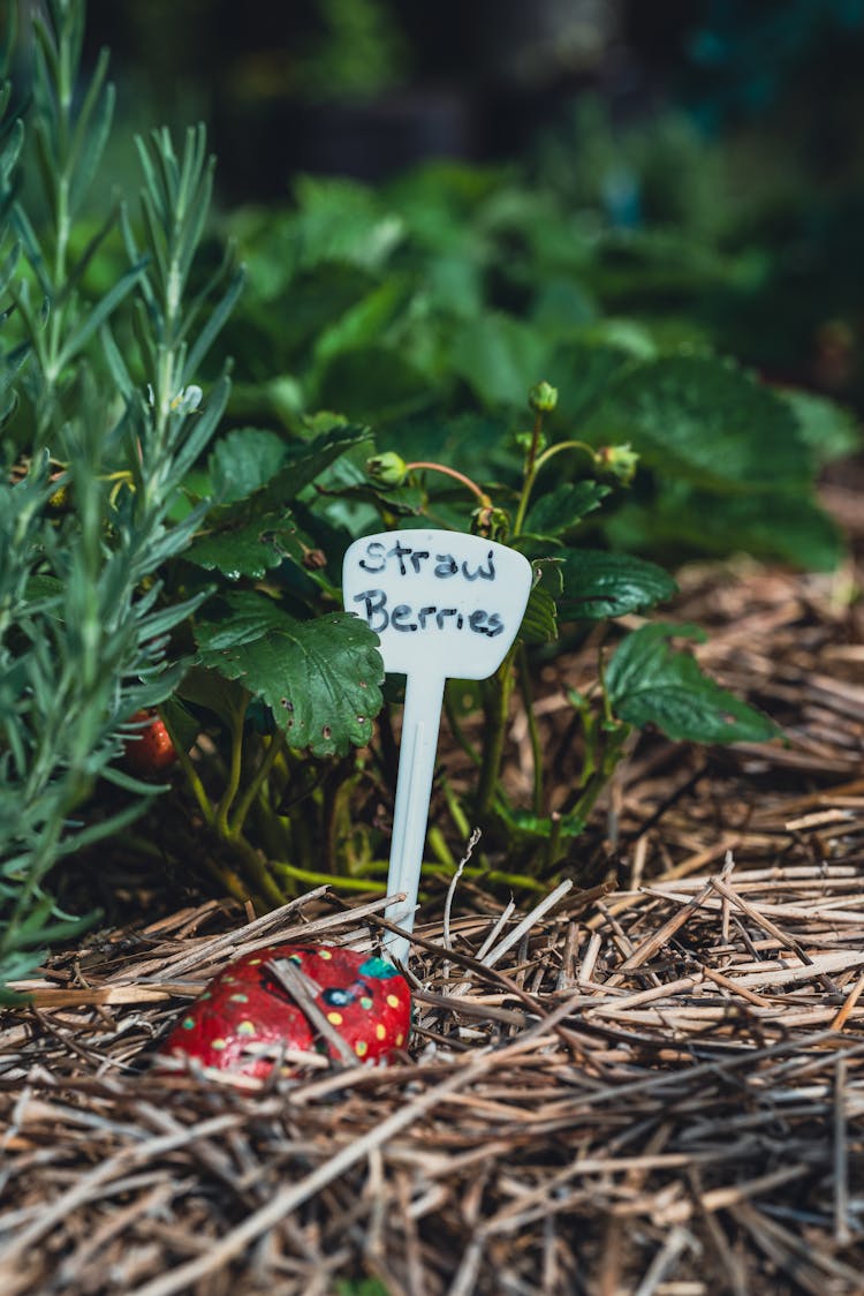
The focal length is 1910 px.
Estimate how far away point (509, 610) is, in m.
0.563
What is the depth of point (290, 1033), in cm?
52.5
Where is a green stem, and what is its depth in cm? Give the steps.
Pixel: (531, 728)
Edge pixels: (521, 645), (542, 813)
Apparent size = √((542 − 521)² + (813 − 645)²) = 169 px
Physical size ≈ 5.5 cm
Depth = focal length × physical size / apparent size = 1910 × 5.5 / 169 = 62.2 cm
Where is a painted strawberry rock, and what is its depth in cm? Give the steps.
Pixel: (279, 1021)
Edge pixels: (163, 1044), (408, 992)
Apparent size = √((408 − 163)² + (1044 − 992)²) = 250 px
Physical size ≈ 7.0 cm
Depth = focal length × physical size / apparent size = 1910 × 7.0 / 250 = 53.5 cm
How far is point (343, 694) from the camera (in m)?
0.552
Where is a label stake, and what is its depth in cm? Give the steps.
Pixel: (431, 647)
Edge pixels: (401, 958), (444, 534)
Apparent size = √((444 − 401)² + (958 − 534)²) = 426 px
Physical size ≈ 12.7 cm
Depth = focal length × physical size / apparent size = 1910 × 12.7 / 426 = 56.9 cm
